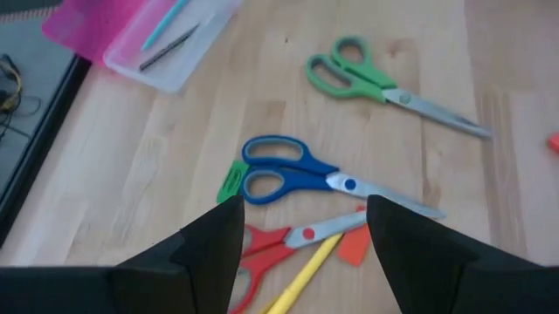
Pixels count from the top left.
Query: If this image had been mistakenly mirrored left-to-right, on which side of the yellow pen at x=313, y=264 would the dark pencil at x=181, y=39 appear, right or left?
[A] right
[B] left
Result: A
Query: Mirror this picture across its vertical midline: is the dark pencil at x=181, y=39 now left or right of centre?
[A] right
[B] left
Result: A
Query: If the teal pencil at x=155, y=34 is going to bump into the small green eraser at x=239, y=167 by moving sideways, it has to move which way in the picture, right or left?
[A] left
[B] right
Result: B
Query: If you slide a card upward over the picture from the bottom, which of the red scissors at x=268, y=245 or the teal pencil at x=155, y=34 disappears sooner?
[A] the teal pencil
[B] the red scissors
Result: B
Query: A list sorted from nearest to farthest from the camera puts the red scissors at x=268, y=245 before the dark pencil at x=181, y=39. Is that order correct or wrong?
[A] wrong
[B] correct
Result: B
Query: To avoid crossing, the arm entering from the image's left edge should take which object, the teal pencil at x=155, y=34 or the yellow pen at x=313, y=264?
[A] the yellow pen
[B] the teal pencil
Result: B
